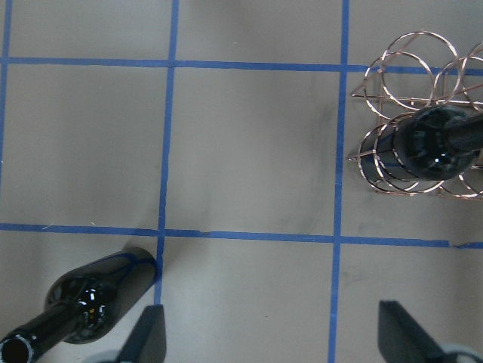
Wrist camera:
How far is the bottle near [87, 300] beyond where the jaws currently end, along the gripper axis?
about 0.156 meters
What left-right shift would put the TCP in line with the bottle near [87, 300]?
0.155 meters left
